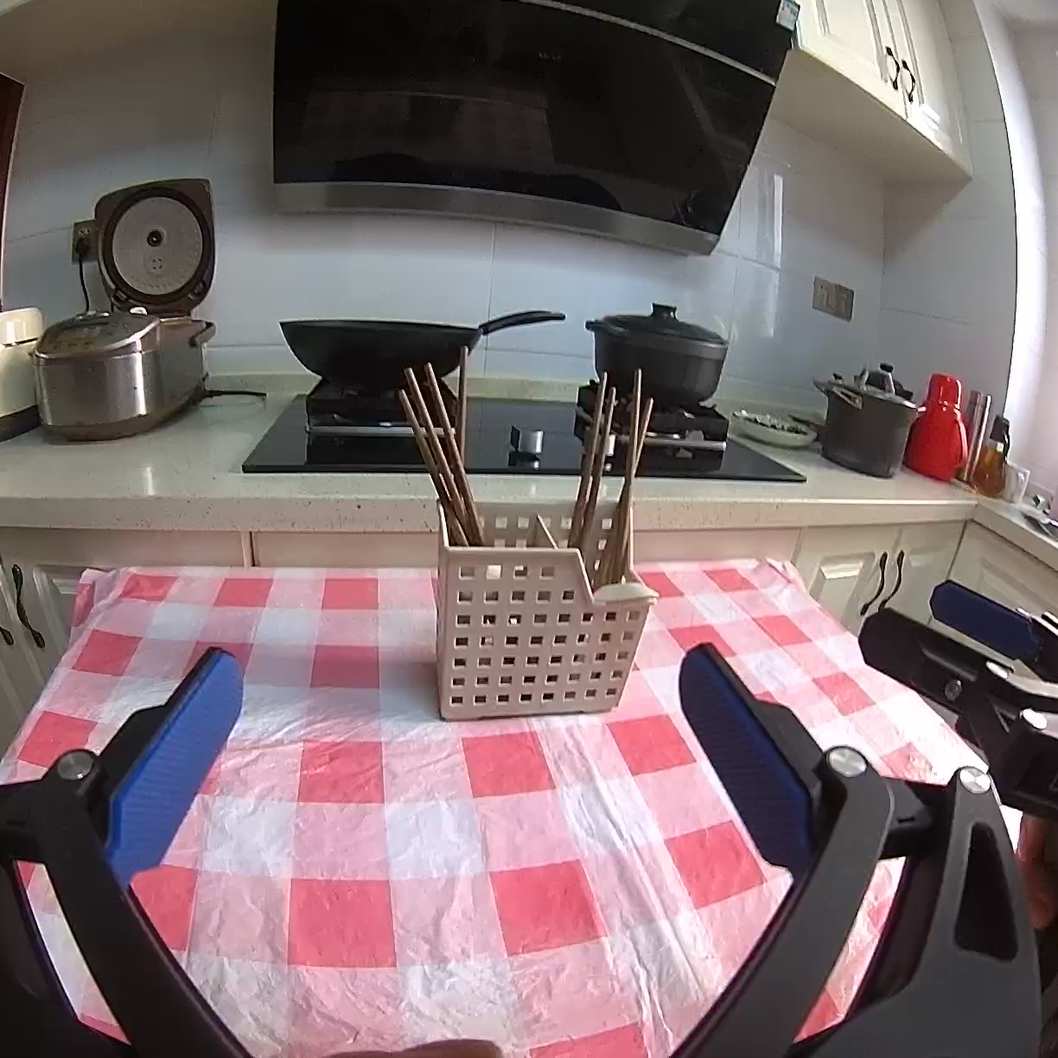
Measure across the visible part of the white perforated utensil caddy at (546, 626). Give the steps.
True span ≈ 15.6 cm
Edges: (545, 506), (548, 712)
Span in pixels = sqrt((548 - 545)^2 + (712 - 506)^2) = 206 px
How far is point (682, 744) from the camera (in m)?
0.351
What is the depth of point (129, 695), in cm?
34.9
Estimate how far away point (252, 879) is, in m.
0.229
